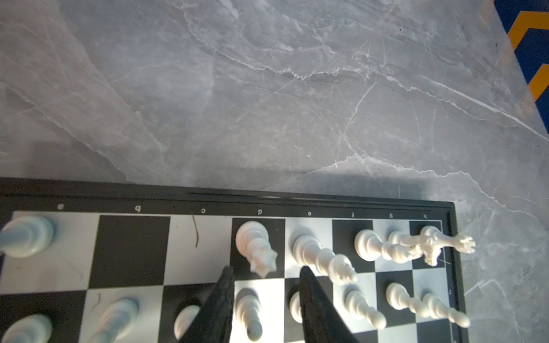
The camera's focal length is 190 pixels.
Question: So how far away from us is the spot at (x=481, y=72) in this picture (cm)? Say it as you would aloud.
Answer: Twenty-four centimetres

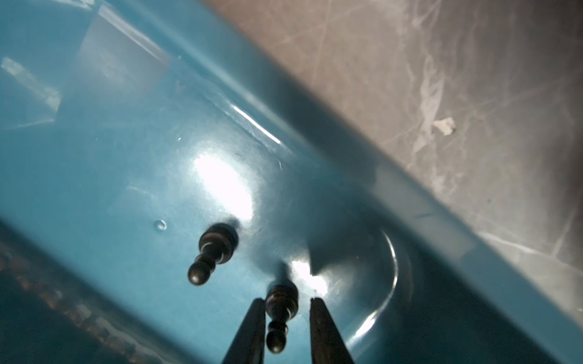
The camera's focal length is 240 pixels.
Question: So how far away from us is the black pawn at (x=279, y=317) in this picture (cm)? Say it as you would aloud.
Answer: Ten centimetres

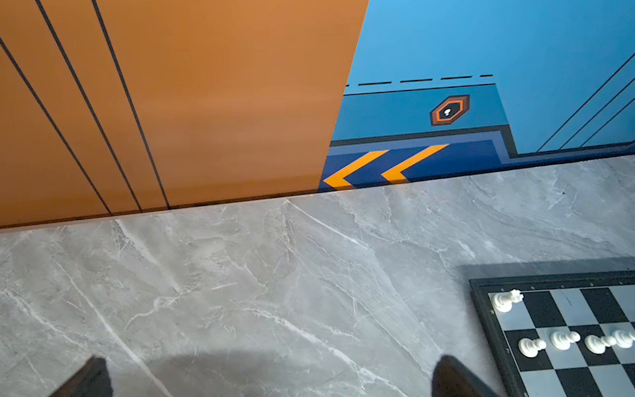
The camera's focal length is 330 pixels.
Question: So how far away from us is the spot at (x=607, y=343) in this picture (cm)? Say it as you would aloud.
Answer: Thirty-seven centimetres

